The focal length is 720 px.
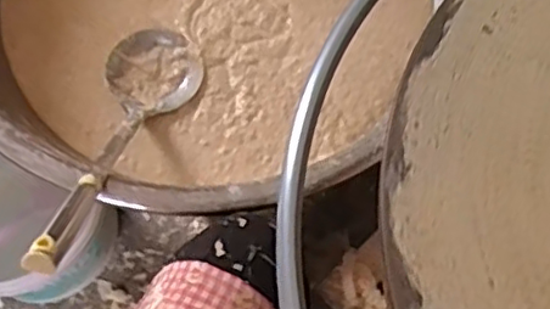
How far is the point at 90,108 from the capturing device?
801 mm

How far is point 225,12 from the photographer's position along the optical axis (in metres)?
0.840

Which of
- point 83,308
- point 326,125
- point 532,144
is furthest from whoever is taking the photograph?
point 83,308

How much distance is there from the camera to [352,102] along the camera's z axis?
0.806 metres

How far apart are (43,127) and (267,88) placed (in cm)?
24.7

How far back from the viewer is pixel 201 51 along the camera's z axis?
82.0 cm

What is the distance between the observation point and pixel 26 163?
0.654m

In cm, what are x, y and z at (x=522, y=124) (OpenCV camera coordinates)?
(17.2, -2.1, 49.8)

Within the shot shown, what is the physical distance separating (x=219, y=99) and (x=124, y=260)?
356 mm

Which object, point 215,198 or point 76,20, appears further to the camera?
point 76,20

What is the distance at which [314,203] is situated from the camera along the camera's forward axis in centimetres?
106.0

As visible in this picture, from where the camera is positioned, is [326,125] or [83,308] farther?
[83,308]

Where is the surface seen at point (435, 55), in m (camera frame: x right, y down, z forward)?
(0.115, -0.071, 0.517)

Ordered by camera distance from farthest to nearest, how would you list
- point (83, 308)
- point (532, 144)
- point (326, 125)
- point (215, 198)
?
point (83, 308), point (326, 125), point (215, 198), point (532, 144)

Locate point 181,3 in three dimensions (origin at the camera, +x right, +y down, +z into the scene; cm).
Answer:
(-10.9, -17.8, 84.3)

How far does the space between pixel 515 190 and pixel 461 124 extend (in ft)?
0.187

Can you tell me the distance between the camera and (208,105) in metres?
0.802

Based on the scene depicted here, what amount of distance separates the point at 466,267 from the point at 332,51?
0.198 meters

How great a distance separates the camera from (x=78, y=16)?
0.843 m

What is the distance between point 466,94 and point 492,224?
94mm

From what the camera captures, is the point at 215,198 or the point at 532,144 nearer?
the point at 532,144

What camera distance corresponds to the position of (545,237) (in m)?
0.468

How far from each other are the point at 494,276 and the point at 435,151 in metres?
0.091
